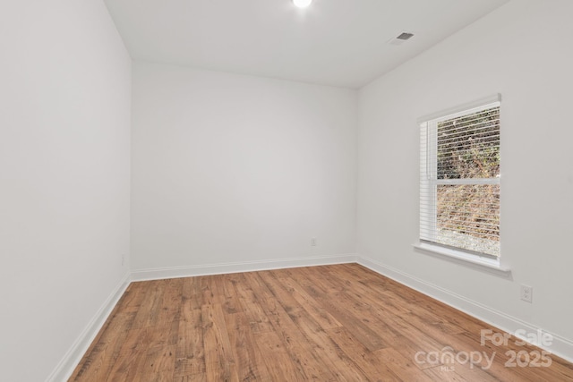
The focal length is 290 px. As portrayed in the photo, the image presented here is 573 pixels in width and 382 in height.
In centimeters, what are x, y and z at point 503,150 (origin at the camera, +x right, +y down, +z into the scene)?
(176, -33, 237)

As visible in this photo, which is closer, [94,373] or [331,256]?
[94,373]

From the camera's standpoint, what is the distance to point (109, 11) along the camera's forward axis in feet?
8.25

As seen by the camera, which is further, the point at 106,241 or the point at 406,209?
the point at 406,209

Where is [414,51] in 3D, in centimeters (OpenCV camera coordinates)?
(138, -151, 318)

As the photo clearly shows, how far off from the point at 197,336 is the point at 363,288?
73.0 inches

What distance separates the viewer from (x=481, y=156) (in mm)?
2627

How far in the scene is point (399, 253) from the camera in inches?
139

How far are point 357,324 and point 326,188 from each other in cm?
222

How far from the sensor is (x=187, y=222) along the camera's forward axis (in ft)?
12.0

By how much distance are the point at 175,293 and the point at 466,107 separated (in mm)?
3358

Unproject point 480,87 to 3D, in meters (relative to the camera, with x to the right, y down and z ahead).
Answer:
(1.69, -0.90, 2.55)

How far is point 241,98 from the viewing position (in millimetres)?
3859

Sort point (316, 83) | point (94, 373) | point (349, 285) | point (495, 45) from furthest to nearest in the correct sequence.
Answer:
point (316, 83), point (349, 285), point (495, 45), point (94, 373)

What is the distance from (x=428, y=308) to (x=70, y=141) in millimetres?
3110

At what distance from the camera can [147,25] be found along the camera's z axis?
2727 mm

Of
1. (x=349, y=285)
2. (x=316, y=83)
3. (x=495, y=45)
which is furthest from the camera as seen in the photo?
(x=316, y=83)

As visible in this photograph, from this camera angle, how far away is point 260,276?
3648 millimetres

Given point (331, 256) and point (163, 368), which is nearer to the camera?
point (163, 368)

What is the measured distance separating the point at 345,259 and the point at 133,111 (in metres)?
3.45

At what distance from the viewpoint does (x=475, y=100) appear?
8.43ft

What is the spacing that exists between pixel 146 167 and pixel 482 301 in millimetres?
3697

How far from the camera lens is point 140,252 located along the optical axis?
137 inches
